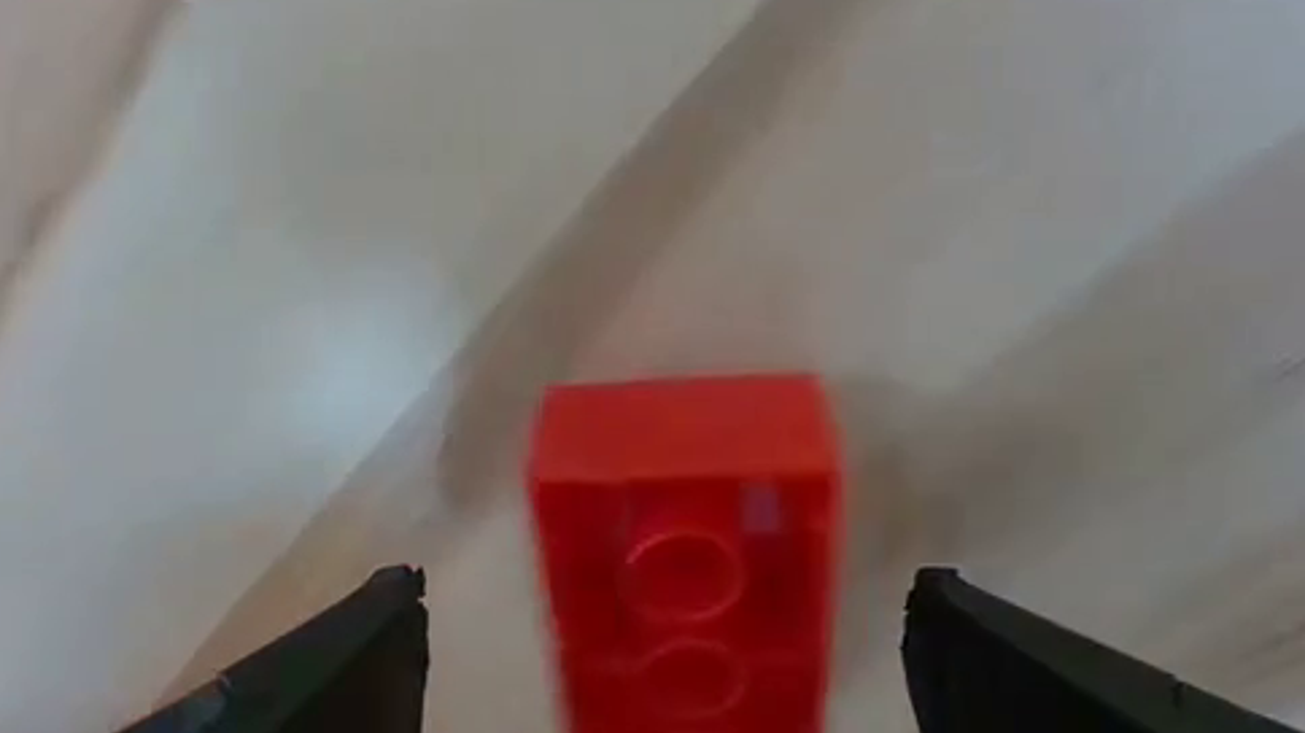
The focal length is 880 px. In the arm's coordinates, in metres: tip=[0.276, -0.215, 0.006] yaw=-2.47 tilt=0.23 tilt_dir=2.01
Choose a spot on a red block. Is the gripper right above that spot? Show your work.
Red block: at (683, 607)
Going straight down, the gripper lands at: (670, 605)
Offset right in the picture ~ 0.001 m
Offset up in the picture ~ 0.009 m
Picture right, in the arm's axes = (cos(yaw), sin(yaw)) = (cos(-2.47), sin(-2.47)) = (-0.783, -0.622)
Picture up, in the arm's axes = (-sin(yaw), cos(yaw)) = (0.622, -0.783)
Move = offset right * picture right + offset up * picture up = 0.001 * (-0.783, -0.622) + 0.009 * (0.622, -0.783) = (0.005, -0.008) m
New position = tip + move = (0.276, -0.215) + (0.005, -0.008) = (0.281, -0.223) m
Distance to move = sqrt(0.005**2 + (-0.008)**2) = 0.009 m
Lined up (within 0.02 m)? 0.009 < 0.02, so yes
